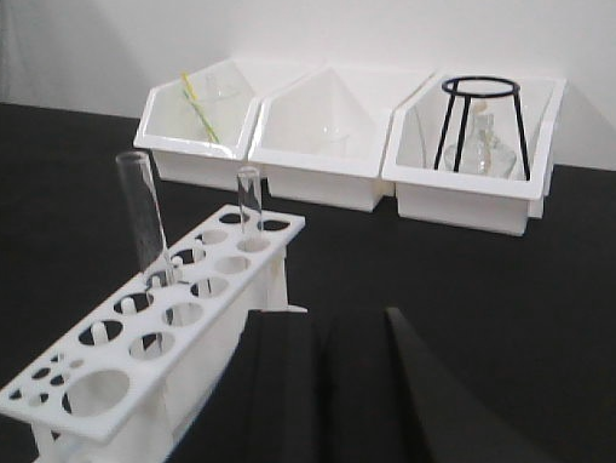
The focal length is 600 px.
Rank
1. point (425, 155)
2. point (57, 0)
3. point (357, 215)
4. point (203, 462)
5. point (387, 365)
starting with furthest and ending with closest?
1. point (57, 0)
2. point (425, 155)
3. point (357, 215)
4. point (387, 365)
5. point (203, 462)

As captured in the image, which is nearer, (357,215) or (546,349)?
(546,349)

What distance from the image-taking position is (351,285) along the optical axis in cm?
54.0

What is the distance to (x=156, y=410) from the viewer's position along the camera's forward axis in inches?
12.85

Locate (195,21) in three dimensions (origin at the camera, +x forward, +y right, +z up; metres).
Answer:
(0.890, -0.169, 0.317)

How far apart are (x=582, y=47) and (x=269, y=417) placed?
0.733m

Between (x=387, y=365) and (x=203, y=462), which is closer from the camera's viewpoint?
(x=203, y=462)

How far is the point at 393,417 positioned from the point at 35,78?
3.779 ft

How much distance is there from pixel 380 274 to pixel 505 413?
0.607ft

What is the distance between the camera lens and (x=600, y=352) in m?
0.446

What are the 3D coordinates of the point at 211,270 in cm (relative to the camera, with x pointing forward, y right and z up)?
(38.5, -6.1, -2.5)

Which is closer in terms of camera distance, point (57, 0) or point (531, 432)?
point (531, 432)

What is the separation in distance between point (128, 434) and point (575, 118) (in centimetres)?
63.3

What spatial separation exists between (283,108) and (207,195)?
140 mm

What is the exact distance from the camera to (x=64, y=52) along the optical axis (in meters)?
1.023

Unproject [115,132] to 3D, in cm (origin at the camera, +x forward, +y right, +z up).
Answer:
(95.5, -30.6, 15.8)

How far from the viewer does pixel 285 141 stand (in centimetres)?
71.6

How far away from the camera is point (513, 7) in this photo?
2.304ft

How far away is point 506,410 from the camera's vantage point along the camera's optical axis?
0.401 meters

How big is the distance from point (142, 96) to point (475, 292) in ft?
2.283

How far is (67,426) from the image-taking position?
0.281m

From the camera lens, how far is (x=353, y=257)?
1.907 feet

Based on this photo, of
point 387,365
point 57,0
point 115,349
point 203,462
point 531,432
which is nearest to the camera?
point 203,462
